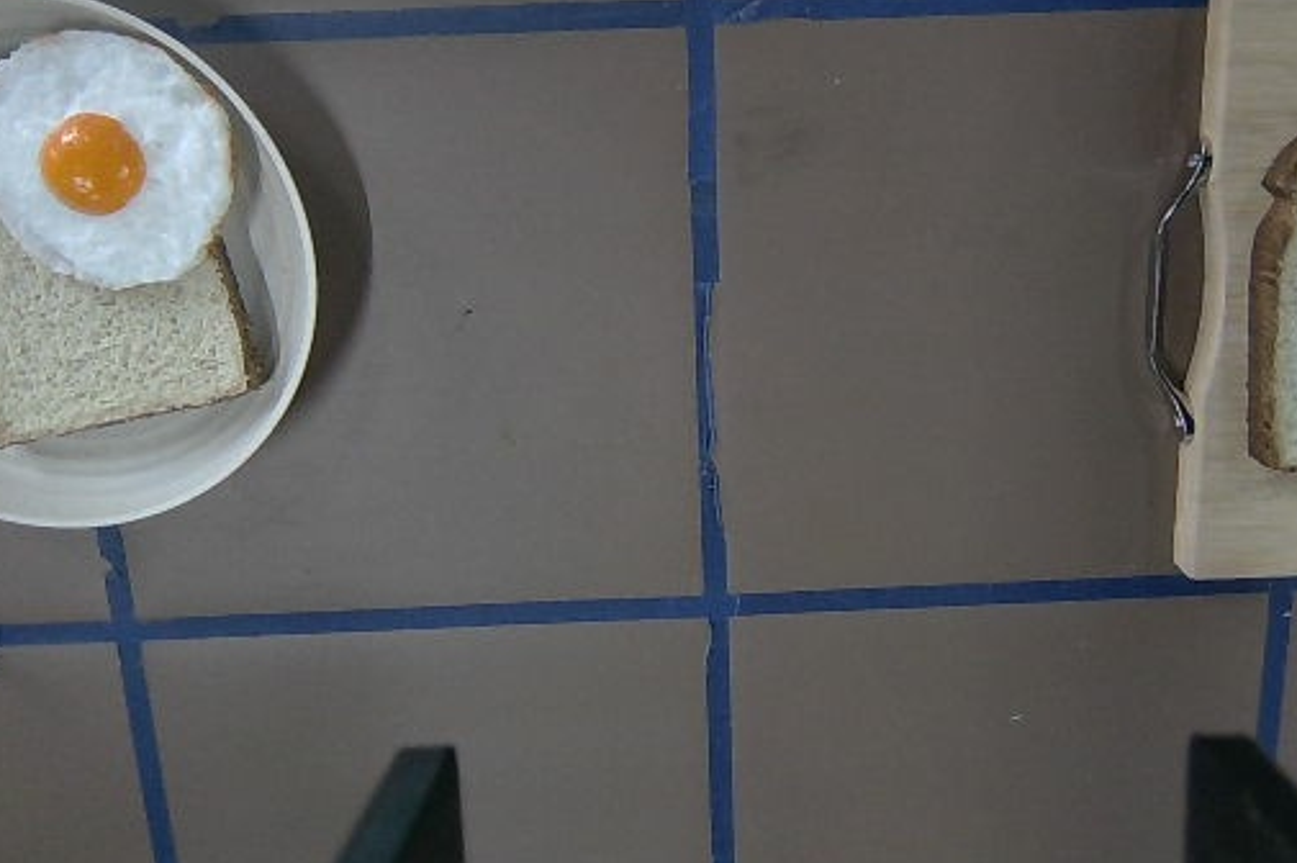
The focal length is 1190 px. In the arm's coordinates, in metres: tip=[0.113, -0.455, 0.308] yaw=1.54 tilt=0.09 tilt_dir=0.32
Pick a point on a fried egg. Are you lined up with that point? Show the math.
Fried egg: pixel (96, 145)
Spot straight below the gripper: (739, 342)
Gap right in the image ≈ -0.221 m
Gap up in the image ≈ 0.081 m
Image right, in the arm's axes = (cos(yaw), sin(yaw)) = (cos(1.54), sin(1.54)) = (0.031, 1.000)
Image up, in the arm's axes = (-sin(yaw), cos(yaw)) = (-1.000, 0.031)
Move = gap right × image right + gap up × image up = -0.221 × (0.031, 1.000) + 0.081 × (-1.000, 0.031) = (-0.088, -0.218) m
New position = tip + move = (0.113, -0.455) + (-0.088, -0.218) = (0.025, -0.673) m
Distance to move = √((-0.088)² + (-0.218)²) = 0.235 m
Lined up (within 0.02 m)? 0.235 ≥ 0.02, so no
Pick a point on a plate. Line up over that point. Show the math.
Plate: pixel (124, 471)
Spot straight below the gripper: (739, 342)
Gap right in the image ≈ -0.236 m
Gap up in the image ≈ -0.042 m
Image right, in the arm's axes = (cos(yaw), sin(yaw)) = (cos(1.54), sin(1.54)) = (0.031, 1.000)
Image up, in the arm's axes = (-sin(yaw), cos(yaw)) = (-1.000, 0.031)
Move = gap right × image right + gap up × image up = -0.236 × (0.031, 1.000) + (-0.042) × (-1.000, 0.031) = (0.035, -0.237) m
New position = tip + move = (0.113, -0.455) + (0.035, -0.237) = (0.148, -0.692) m
Distance to move = √(0.035² + (-0.237)²) = 0.240 m
Lined up already (within 0.02 m)? 0.240 ≥ 0.02, so no
